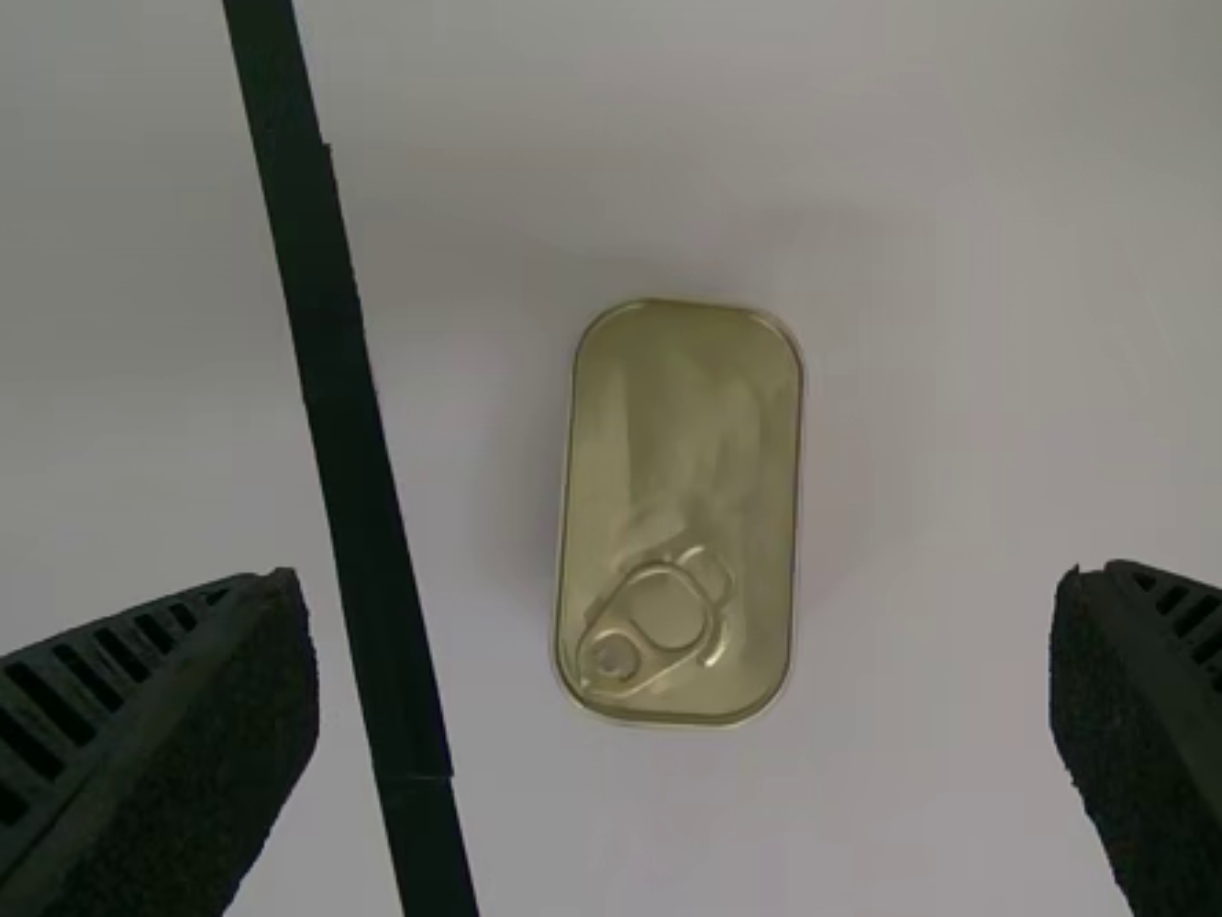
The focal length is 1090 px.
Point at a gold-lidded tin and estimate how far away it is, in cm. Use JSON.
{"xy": [678, 557], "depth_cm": 25.4}
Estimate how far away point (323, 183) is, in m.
0.300
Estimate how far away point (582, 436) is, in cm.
25.4
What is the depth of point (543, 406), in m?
0.300
